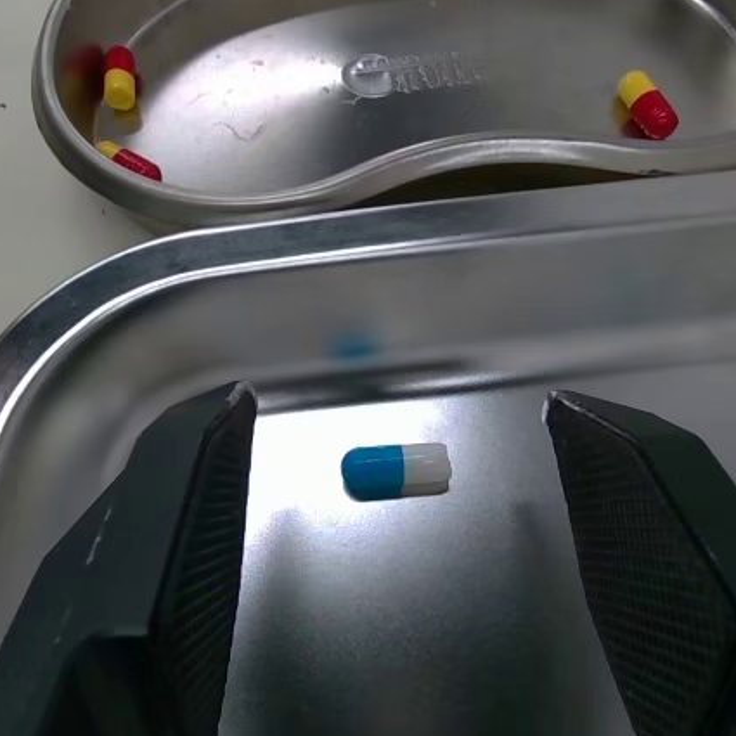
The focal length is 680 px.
### what length is the blue-white capsule
Give it in cm. Leave out the unit.
2.1

### What's the depth to the blue-white capsule in cm? Leave out the unit.
12.6

